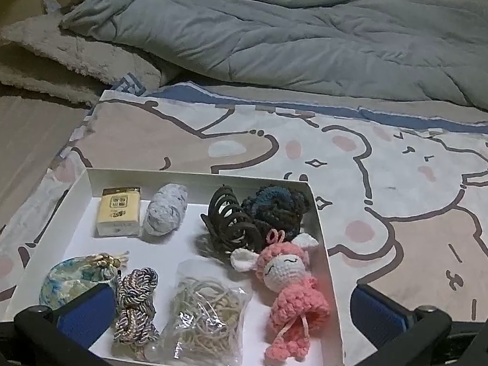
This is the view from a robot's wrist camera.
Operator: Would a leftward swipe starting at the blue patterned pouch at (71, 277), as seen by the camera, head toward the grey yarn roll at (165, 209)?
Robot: no
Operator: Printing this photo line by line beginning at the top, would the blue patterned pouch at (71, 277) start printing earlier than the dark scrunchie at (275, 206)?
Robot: no
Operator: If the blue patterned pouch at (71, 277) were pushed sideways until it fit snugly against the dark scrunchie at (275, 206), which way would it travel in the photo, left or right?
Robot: right
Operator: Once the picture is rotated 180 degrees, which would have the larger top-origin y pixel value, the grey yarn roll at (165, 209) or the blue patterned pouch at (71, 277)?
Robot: the grey yarn roll
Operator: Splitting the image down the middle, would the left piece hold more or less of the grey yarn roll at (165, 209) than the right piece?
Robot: more
